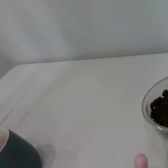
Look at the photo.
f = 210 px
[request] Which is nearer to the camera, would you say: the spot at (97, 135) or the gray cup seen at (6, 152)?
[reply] The gray cup seen at (6, 152)
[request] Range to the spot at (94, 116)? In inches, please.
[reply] 17.9 in
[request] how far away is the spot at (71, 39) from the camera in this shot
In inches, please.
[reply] 24.0 in
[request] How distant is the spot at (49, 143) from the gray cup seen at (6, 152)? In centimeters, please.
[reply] 11.9 cm
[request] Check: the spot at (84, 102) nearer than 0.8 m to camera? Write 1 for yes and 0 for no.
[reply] 1
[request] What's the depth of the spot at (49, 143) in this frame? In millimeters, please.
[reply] 461 mm
